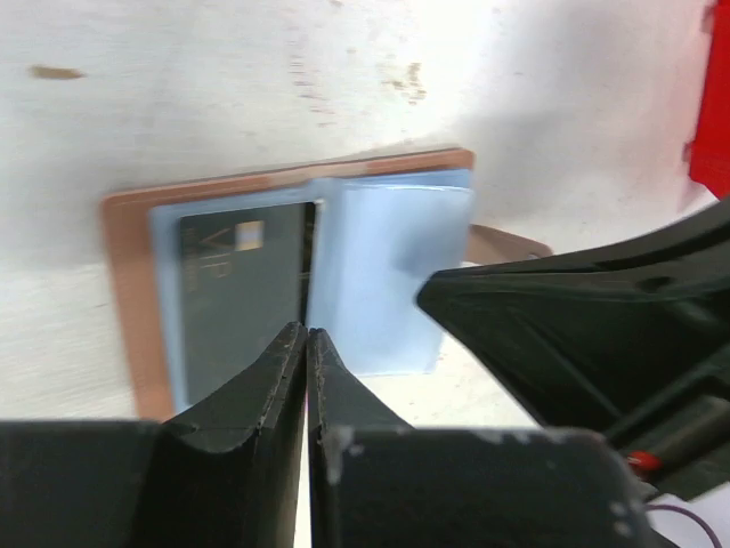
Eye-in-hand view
### From this vantage point, how far off is the point at column 2, row 227? Give it in centimetres.
13.9cm

### From this vantage point, how far off is the point at column 445, row 402? Give it in centimetres.
33.5cm

### From this vantage point, how far off is the point at column 455, row 304? Give it in centimetres.
18.6cm

### From this vantage point, how far off is the point at column 695, row 270? Give it in centimetres.
14.5cm

### From this vantage point, how far off is the point at column 655, row 408? Give it in centimetres.
15.3cm

